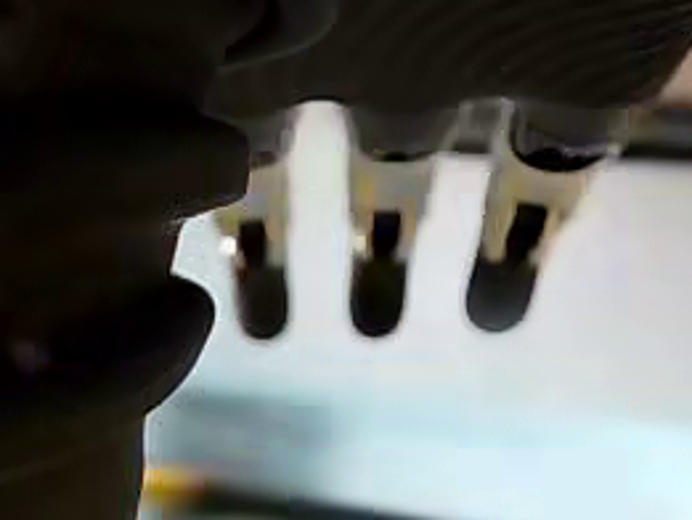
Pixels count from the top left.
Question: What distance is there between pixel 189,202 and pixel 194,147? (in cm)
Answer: 0.4 centimetres.

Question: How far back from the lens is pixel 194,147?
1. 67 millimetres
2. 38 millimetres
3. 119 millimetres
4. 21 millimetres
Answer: 1

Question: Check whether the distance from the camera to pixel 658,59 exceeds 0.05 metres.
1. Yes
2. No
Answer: 1

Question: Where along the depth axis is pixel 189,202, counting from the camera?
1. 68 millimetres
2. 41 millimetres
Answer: 1

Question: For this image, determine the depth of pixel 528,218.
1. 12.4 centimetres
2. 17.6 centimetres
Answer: 2

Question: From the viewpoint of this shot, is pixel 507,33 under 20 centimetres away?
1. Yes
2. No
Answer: 1

